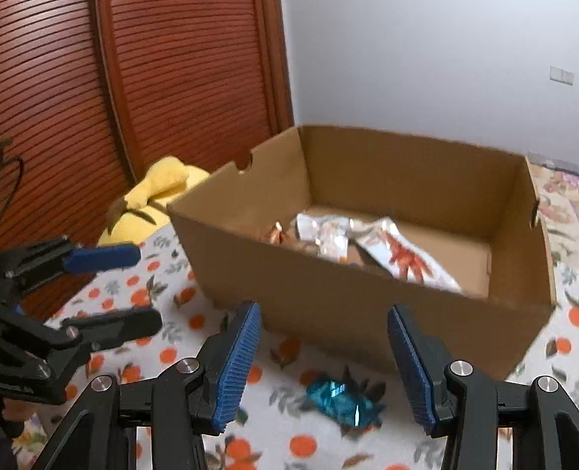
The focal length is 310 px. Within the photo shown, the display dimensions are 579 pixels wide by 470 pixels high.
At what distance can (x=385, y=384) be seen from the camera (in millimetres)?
223

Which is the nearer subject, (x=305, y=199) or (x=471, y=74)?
(x=305, y=199)

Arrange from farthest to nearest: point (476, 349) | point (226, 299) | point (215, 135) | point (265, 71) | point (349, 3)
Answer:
1. point (349, 3)
2. point (265, 71)
3. point (215, 135)
4. point (226, 299)
5. point (476, 349)

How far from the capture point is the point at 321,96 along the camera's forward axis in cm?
215.0

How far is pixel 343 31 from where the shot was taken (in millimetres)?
1748

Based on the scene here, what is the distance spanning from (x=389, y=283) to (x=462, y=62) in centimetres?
196.7

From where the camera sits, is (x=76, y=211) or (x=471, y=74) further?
(x=471, y=74)

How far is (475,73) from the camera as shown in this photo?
1.445m

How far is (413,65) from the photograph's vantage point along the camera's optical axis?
1.647 metres

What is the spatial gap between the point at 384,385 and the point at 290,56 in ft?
7.793

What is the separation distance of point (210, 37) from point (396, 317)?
44.13 inches

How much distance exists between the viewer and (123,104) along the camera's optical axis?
2.355ft

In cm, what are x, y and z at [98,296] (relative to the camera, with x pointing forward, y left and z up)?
(36.1, 26.9, -8.5)

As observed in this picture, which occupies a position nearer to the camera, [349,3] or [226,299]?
[226,299]

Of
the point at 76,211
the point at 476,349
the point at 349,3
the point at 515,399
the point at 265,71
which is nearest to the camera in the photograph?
the point at 515,399

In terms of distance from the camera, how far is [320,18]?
176.8cm

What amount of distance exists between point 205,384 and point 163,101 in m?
0.961

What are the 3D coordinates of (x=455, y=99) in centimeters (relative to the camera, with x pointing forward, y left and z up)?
(161.9, -105.0, 88.1)

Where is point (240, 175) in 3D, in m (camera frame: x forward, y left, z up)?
(0.336, 0.056, 0.066)

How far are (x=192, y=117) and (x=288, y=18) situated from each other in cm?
156.5

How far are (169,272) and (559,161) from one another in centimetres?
224.0

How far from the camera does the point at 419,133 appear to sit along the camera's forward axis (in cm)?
190.1

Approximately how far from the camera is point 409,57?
1.630 m
